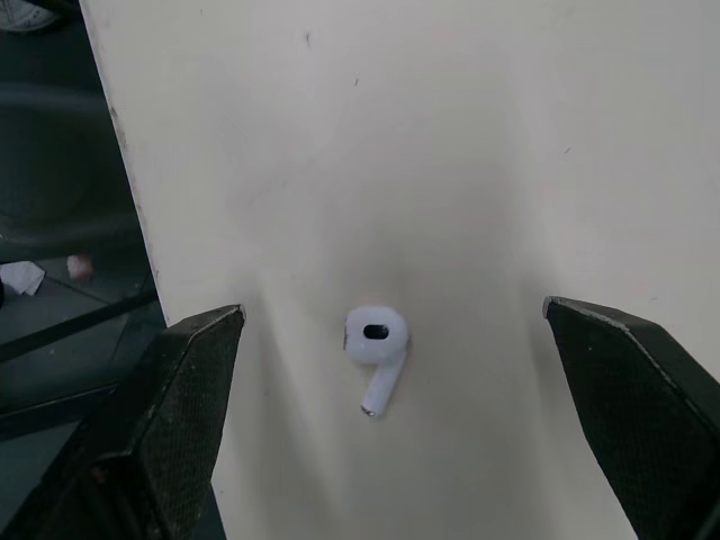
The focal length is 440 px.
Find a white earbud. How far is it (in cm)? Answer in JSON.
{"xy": [376, 331], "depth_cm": 12.4}
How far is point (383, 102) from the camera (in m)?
0.116
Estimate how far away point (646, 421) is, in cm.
6.7
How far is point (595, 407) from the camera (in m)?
0.082
